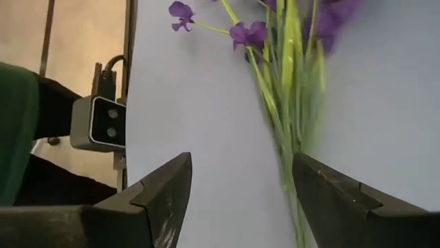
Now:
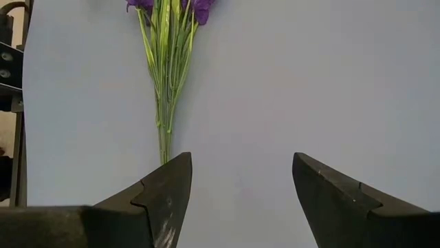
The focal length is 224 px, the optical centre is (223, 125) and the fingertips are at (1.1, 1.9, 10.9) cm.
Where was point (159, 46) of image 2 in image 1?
[282, 88]
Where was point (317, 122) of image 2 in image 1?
out of view
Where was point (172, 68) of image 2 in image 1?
[300, 113]
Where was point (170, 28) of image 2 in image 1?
[294, 66]
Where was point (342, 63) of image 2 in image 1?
out of view
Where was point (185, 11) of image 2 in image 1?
[308, 41]
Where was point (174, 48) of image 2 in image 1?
[300, 89]
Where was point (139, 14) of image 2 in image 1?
[251, 53]
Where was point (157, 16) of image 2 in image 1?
[273, 52]
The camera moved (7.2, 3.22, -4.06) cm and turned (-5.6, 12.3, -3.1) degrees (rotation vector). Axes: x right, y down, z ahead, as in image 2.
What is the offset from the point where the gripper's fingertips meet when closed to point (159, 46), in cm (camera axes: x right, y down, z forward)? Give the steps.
Same point in image 1: (282, 88)
Lens distortion: small
With the camera's turn undone = (282, 88) rotated by (5.6, -12.3, 3.1) degrees = (236, 69)
Shift in x = 236 - 159 = 77 px
Pixels from centre = 236 - 223 = 13 px
Depth = (focal length × move right - pixels from centre × move ahead) / shift = (224 × 7.2 - 13 × (-4.06)) / 77 = (1612.8 - (-52.78)) / 77 = 1665.58 / 77 = 21.6 cm
Right of the camera = (x - centre x) × depth / focal length = (159 - 223) × 21.6 / 224 = -6.2 cm
Down from the camera = (y - centre y) × depth / focal length = (46 - 125) × 21.6 / 224 = -7.6 cm
From the fingertips = (right, down, depth) - fingertips = (-6.2, -7.6, 21.6) - (1.1, 1.9, 10.9) = (-7.3, -9.5, 10.7) cm
Would closing now pinch that exact spot? no
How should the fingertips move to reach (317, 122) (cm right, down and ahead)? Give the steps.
Same point in image 1: out of view, so can't triangulate
Estimated depth ≈ 20.9 cm
Right of the camera ≈ 8.9 cm
Down from the camera ≈ -0.2 cm
From the fingertips = (right, down, depth) - fingertips = (8.9, -0.2, 20.9) - (1.1, 1.9, 10.9) = (7.8, -2.1, 10.0) cm
Would closing now pinch that exact spot? no
